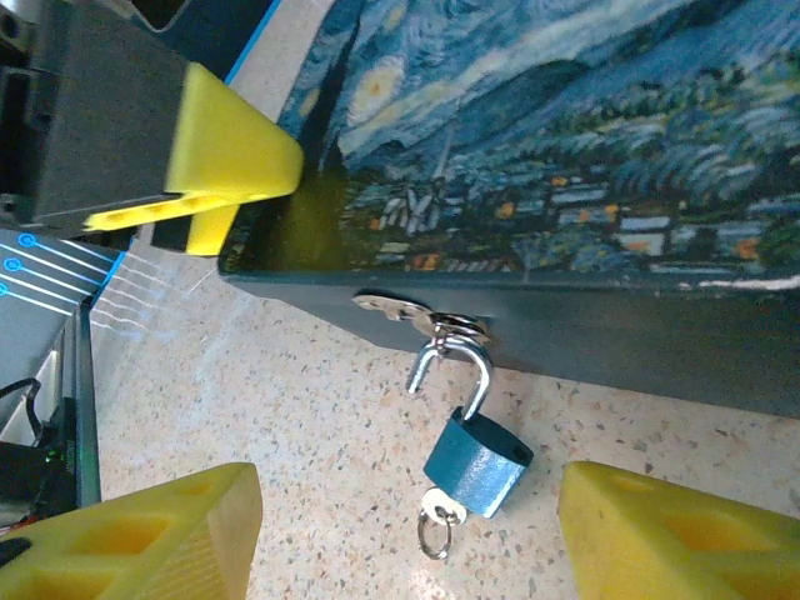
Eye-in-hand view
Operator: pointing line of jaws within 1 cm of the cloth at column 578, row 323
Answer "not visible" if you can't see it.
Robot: not visible
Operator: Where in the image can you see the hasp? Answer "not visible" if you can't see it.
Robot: column 390, row 305
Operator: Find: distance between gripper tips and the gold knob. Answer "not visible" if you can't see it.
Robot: not visible
